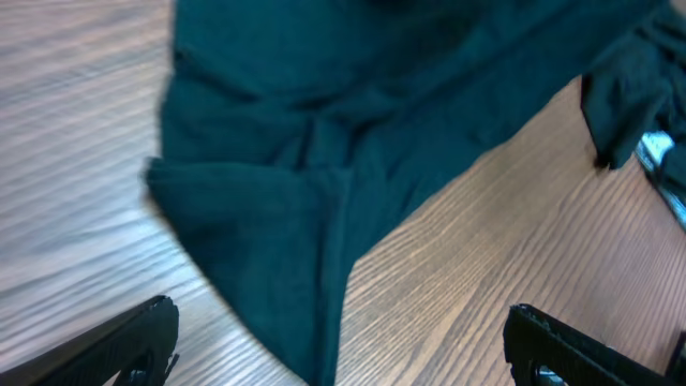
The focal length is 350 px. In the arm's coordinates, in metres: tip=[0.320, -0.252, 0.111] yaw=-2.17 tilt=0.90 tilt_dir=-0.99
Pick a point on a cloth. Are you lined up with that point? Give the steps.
Cloth: pixel (341, 100)
Going straight down, the gripper lands at: (249, 318)
Gap right in the picture: about 0.053 m
Gap up in the picture: about 0.160 m
Picture right, in the arm's axes = (cos(yaw), sin(yaw)) = (cos(-2.17), sin(-2.17)) = (-0.564, -0.826)
Picture up, in the arm's axes = (-sin(yaw), cos(yaw)) = (0.826, -0.564)
Move = gap right * picture right + gap up * picture up = 0.053 * (-0.564, -0.826) + 0.160 * (0.826, -0.564) = (0.102, -0.134) m
New position = tip + move = (0.320, -0.252) + (0.102, -0.134) = (0.422, -0.386) m
Distance to move = sqrt(0.102^2 + (-0.134)^2) = 0.168 m
Lined up (within 0.02 m)? 0.168 >= 0.02, so no
